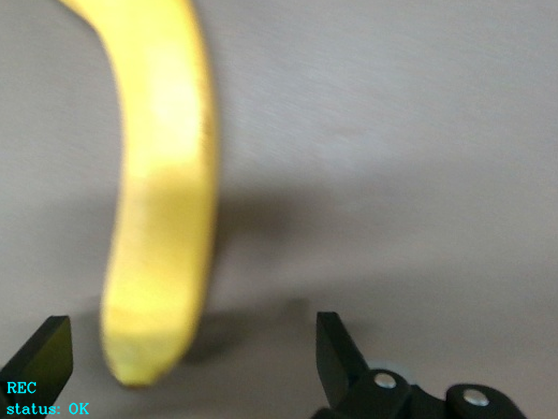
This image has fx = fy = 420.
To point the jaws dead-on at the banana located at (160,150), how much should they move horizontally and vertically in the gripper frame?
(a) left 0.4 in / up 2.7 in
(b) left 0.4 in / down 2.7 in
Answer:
a
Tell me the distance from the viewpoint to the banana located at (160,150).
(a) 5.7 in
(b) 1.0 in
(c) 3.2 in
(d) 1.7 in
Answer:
a
